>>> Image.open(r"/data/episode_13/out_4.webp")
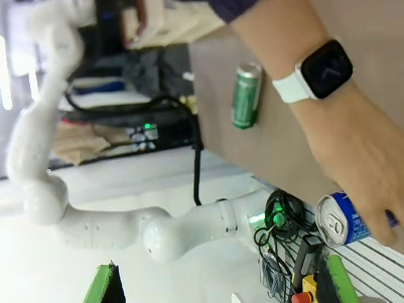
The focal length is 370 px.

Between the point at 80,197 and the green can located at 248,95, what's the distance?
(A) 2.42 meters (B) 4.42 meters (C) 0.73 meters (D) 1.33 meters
(D)
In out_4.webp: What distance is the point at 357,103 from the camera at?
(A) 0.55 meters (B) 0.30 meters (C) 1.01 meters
(B)
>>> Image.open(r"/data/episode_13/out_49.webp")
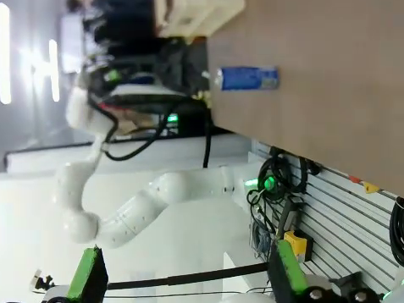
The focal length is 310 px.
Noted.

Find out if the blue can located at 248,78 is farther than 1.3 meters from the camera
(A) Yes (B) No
(B)
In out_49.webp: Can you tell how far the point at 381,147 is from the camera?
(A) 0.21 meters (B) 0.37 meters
(B)
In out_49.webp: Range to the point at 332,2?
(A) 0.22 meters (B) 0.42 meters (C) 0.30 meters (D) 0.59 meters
(B)
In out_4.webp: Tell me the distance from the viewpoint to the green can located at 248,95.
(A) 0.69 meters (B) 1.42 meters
(A)
